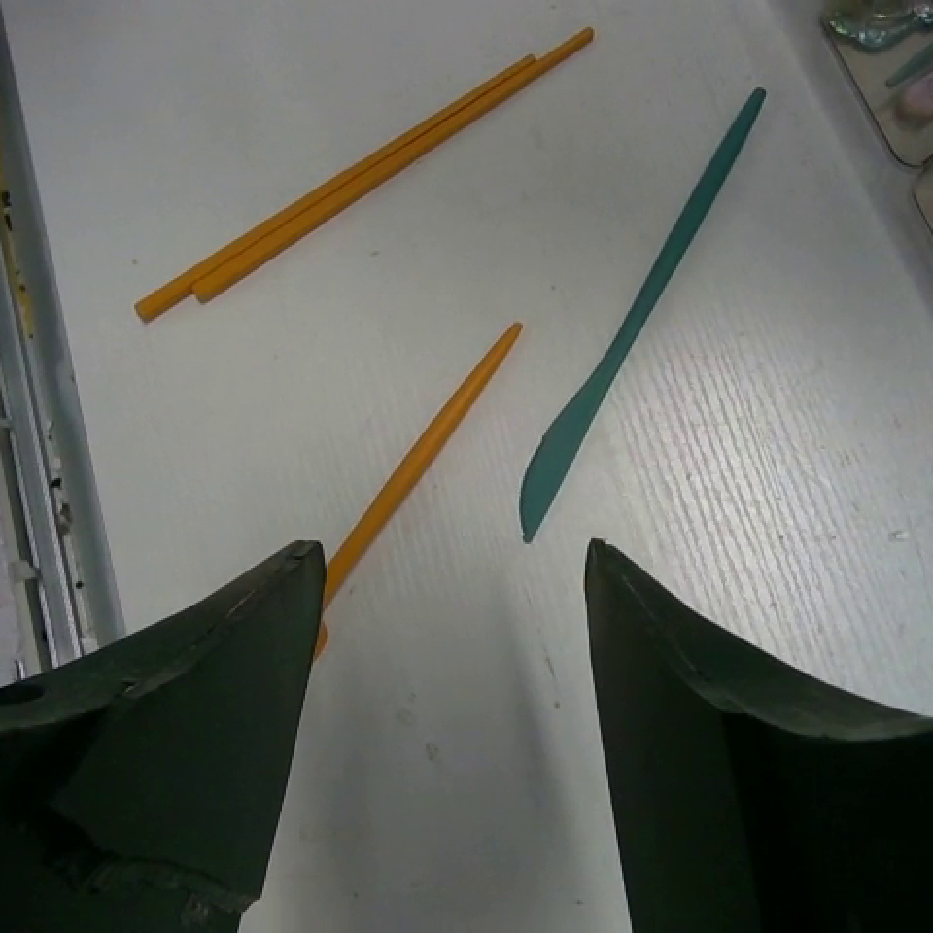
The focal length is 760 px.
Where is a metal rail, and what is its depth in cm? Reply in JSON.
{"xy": [6, 292], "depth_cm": 32.6}
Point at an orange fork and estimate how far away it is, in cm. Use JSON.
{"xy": [426, 448], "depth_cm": 28.4}
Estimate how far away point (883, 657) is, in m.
0.257
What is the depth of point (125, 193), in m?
0.318
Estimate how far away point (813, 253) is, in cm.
27.6
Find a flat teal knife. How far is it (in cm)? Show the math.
Location: (640, 311)
Opposite edges: (521, 519), (742, 106)
Apparent span = √((742 - 521)² + (519 - 106)²) = 468 px
Physical span ≈ 17.7 cm
Depth = focal length × physical span / apparent span = 760 × 17.7 / 468 = 28.7 cm
